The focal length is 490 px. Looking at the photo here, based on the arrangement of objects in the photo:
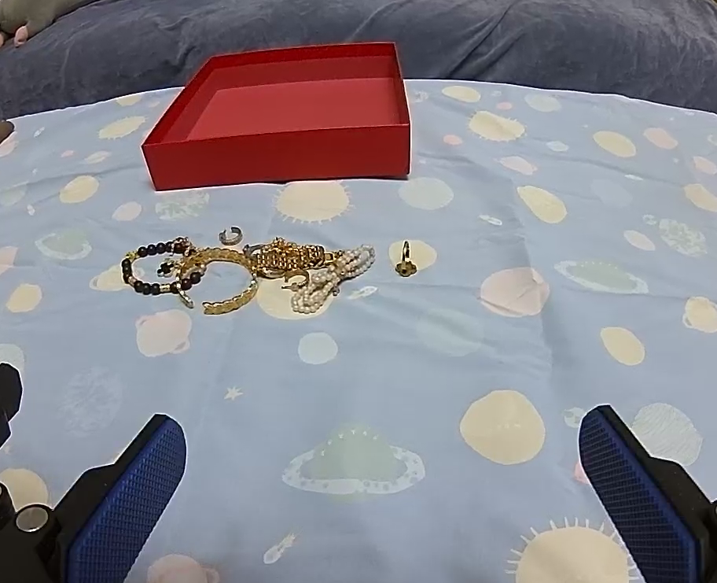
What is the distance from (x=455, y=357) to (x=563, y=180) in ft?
0.772

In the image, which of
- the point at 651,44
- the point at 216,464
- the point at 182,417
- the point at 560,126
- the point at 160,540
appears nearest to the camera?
the point at 160,540

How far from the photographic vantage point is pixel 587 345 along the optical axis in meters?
0.287

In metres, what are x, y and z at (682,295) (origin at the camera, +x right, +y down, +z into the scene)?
(0.248, 0.005, 0.313)

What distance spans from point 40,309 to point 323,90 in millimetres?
411

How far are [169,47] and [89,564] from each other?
1118mm

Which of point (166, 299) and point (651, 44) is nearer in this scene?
point (166, 299)

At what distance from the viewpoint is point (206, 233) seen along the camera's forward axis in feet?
1.248

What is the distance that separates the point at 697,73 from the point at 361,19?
2.693 feet

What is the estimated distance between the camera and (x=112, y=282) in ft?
1.126

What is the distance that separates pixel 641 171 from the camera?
43.1 centimetres

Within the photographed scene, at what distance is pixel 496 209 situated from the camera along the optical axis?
38.8cm

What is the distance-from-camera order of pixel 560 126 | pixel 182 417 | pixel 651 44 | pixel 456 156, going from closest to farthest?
pixel 182 417, pixel 456 156, pixel 560 126, pixel 651 44

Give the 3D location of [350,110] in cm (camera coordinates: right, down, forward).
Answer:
(-1.0, -20.2, 51.7)

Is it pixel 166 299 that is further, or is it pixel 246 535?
pixel 166 299

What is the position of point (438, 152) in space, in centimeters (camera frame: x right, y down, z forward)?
(7.7, -13.5, 45.4)

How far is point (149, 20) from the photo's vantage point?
93.7 centimetres

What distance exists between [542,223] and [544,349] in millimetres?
133

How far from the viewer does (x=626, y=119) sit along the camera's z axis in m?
0.512

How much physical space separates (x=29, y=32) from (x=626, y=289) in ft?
4.777

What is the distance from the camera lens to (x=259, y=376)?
0.930 feet

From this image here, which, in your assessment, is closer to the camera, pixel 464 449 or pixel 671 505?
pixel 671 505

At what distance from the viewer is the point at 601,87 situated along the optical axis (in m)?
0.920
